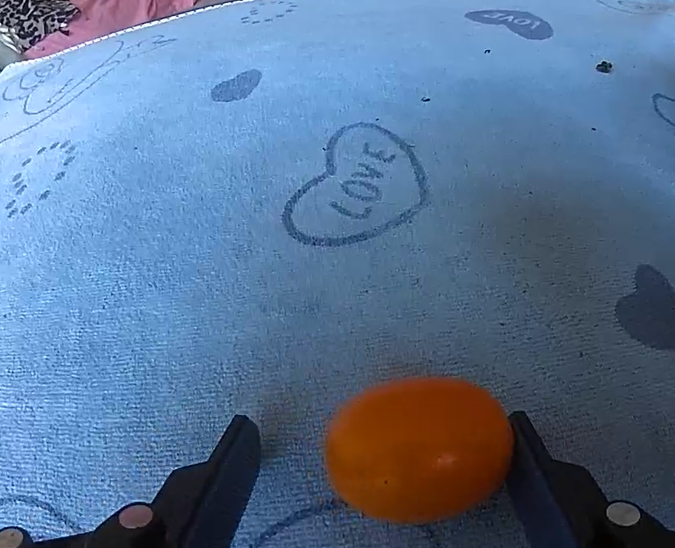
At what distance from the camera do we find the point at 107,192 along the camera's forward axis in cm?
21.0

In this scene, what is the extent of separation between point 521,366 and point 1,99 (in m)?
0.473

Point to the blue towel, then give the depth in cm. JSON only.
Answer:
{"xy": [308, 271], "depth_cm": 16.6}

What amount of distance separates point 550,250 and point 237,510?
136mm

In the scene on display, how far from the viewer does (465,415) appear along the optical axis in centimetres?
9.6

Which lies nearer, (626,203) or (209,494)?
(209,494)

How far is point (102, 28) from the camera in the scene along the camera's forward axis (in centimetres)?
106.0

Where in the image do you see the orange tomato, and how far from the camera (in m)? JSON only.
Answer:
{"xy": [419, 448], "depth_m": 0.092}

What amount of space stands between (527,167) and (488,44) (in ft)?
0.469

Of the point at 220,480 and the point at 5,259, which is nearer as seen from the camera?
the point at 220,480

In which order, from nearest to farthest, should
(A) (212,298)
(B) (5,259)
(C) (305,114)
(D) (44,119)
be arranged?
(A) (212,298) < (B) (5,259) < (C) (305,114) < (D) (44,119)

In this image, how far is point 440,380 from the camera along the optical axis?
0.106 metres

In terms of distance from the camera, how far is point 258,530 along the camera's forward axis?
4.35 inches

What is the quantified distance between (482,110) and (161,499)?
22.3 centimetres

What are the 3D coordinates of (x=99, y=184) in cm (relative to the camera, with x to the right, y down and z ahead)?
(-12.1, -4.6, 21.6)

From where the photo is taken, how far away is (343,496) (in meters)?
0.098

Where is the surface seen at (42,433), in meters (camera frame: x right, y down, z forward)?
(-0.102, 0.052, 0.131)

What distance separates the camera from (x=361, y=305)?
0.154m

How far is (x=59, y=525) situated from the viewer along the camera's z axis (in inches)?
4.38
